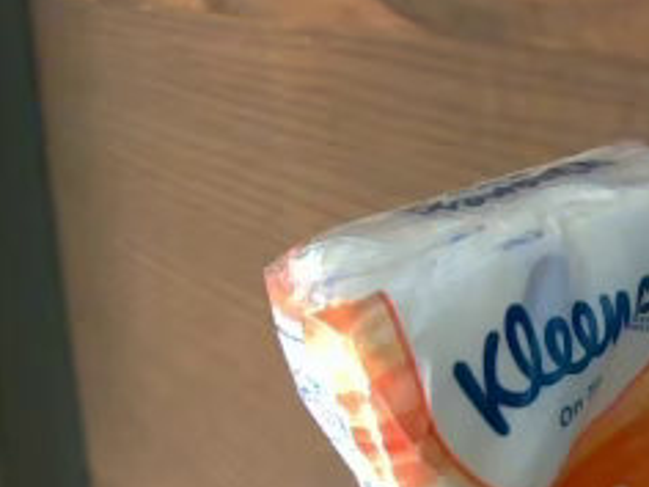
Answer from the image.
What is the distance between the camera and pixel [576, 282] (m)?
0.084m.
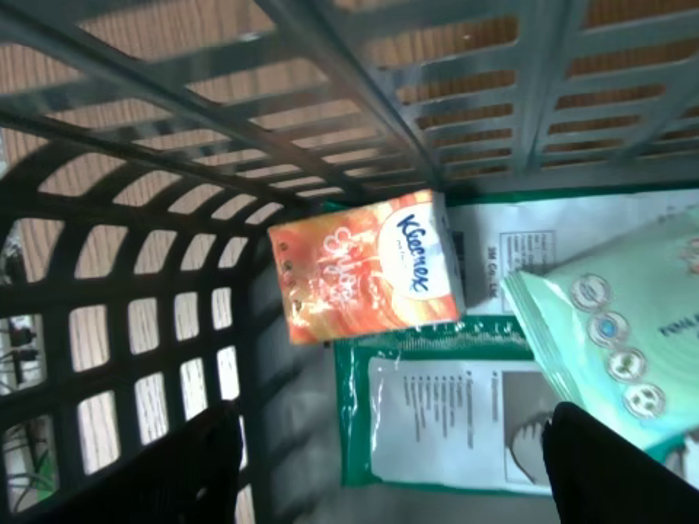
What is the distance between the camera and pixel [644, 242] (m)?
0.172m.
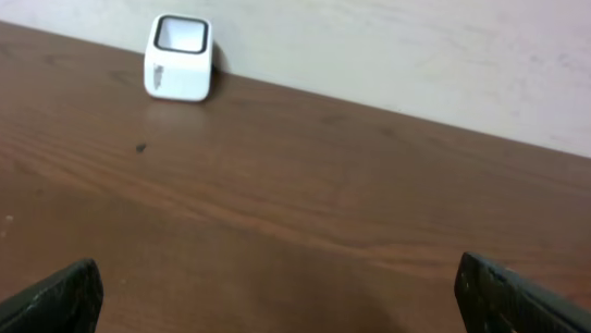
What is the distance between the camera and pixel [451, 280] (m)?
0.315m.
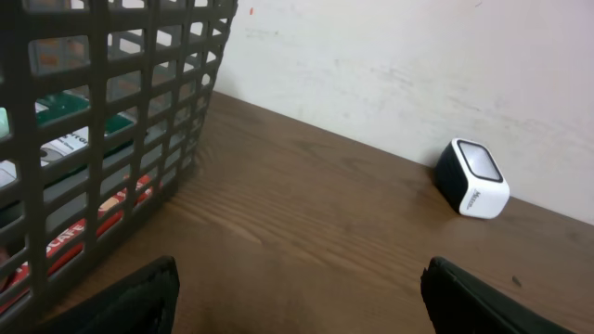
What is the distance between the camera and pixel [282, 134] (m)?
0.542m.
